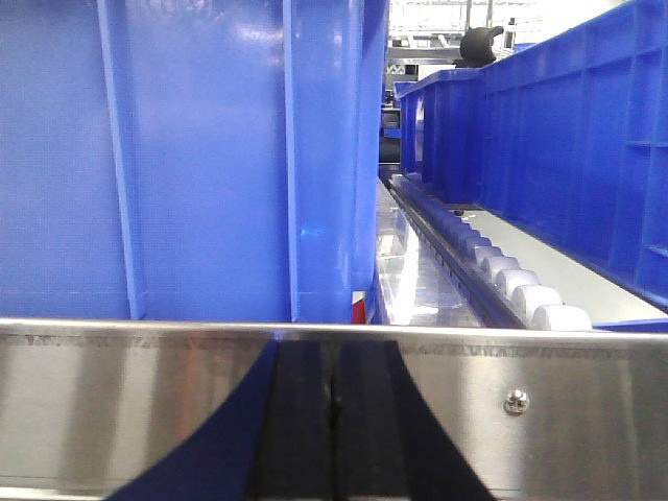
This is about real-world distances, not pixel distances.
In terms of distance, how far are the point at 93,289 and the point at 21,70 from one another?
0.096 metres

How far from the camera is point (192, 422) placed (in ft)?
0.698

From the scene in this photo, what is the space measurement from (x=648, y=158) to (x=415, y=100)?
0.555 m

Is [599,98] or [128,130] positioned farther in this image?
[599,98]

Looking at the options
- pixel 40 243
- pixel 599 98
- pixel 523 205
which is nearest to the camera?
pixel 40 243

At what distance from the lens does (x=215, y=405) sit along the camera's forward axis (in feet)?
0.701

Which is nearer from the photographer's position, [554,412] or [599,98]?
[554,412]

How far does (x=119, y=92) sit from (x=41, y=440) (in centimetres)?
14.7

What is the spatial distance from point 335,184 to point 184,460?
159mm

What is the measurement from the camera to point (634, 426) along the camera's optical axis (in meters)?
0.203

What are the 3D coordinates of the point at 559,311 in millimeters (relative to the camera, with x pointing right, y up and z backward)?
(117, -42, -259)

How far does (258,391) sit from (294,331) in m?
0.123

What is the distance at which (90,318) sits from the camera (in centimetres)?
22.9

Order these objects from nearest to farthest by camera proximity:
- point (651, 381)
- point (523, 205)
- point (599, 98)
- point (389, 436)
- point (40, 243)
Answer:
1. point (389, 436)
2. point (651, 381)
3. point (40, 243)
4. point (599, 98)
5. point (523, 205)

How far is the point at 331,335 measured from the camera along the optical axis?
0.214 meters

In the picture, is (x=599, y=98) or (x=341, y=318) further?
(x=599, y=98)

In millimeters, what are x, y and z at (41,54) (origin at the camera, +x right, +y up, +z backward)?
(-113, 68, -206)

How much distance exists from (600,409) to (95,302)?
0.715 feet

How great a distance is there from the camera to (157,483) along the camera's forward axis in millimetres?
65

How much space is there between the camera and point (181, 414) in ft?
0.698

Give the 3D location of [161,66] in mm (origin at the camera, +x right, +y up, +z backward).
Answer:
(-66, 65, -208)

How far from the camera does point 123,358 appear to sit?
21.2 cm

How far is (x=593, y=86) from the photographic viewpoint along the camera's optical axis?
34.7 cm
